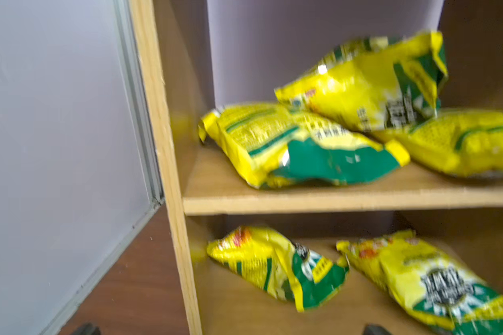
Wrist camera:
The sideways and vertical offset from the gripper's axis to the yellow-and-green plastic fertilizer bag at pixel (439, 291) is 19.2 cm to the right and 11.2 cm down.
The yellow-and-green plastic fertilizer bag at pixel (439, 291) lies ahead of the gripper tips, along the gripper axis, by 11.0 cm.
